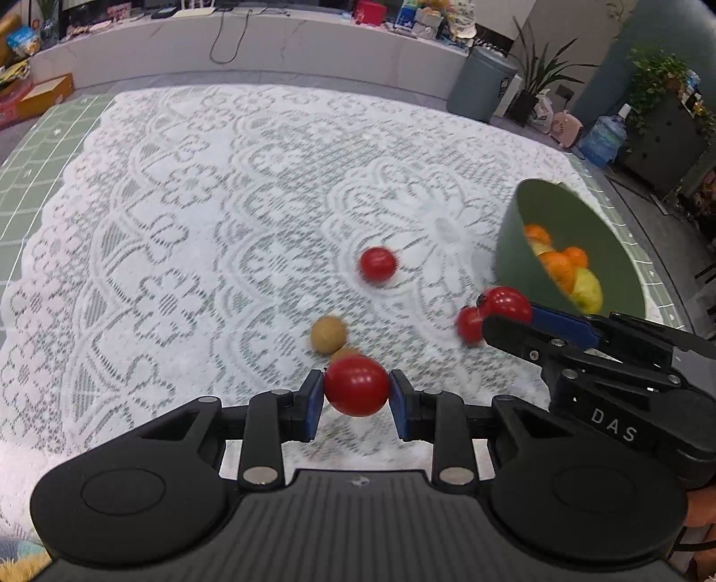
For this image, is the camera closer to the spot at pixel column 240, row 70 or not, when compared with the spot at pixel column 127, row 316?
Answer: No.
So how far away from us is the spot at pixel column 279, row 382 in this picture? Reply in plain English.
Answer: Its depth is about 0.224 m.
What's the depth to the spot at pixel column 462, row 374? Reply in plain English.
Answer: 0.262 m.
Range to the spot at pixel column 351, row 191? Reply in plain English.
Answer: Depth: 0.345 m.
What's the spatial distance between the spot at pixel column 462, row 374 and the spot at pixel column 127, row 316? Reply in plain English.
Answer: approx 0.274 m
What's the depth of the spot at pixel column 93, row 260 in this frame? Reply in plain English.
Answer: Close to 0.227 m.
